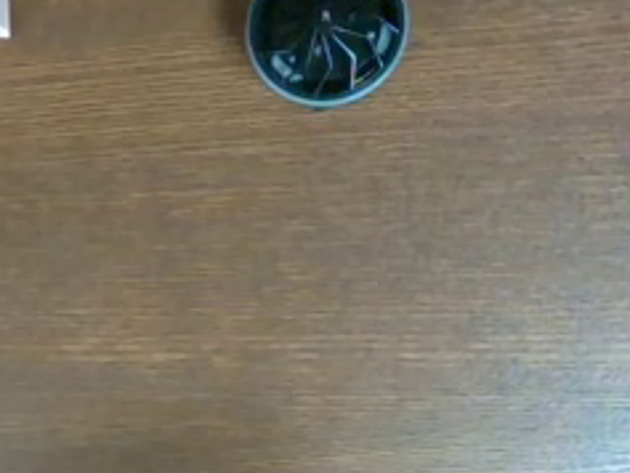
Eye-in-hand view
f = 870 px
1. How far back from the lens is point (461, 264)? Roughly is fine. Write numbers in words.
three hundred twenty-two millimetres
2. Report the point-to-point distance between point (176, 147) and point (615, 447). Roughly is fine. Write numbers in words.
one hundred eighty-five millimetres
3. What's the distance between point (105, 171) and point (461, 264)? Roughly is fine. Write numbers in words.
one hundred thirty-three millimetres
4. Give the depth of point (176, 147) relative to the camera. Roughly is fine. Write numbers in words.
three hundred twenty millimetres
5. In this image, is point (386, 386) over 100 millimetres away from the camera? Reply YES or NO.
YES
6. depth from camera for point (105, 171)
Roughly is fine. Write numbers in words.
three hundred twenty millimetres
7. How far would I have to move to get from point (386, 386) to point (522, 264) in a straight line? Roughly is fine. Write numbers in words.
sixty-three millimetres
